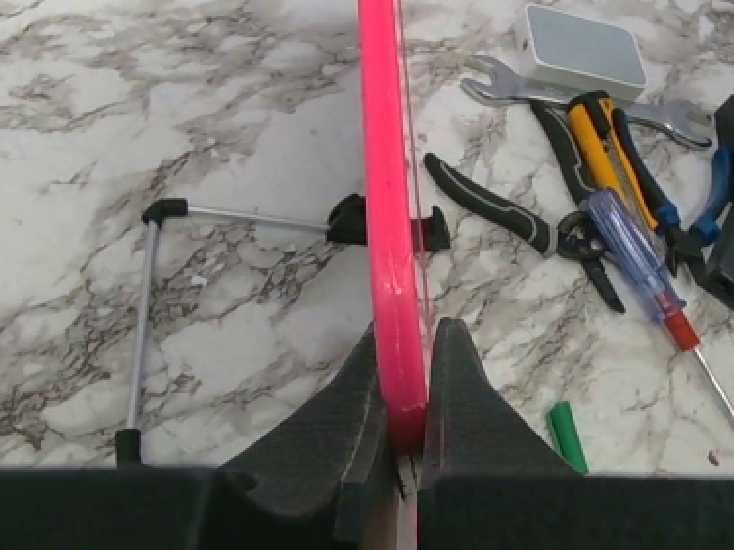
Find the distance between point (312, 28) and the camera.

Point (312, 28) sits about 53.8 cm away.

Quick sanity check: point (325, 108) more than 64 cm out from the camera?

no

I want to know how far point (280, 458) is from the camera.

The depth is 8.5 cm.

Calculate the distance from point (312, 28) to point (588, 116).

approx 21.0 cm

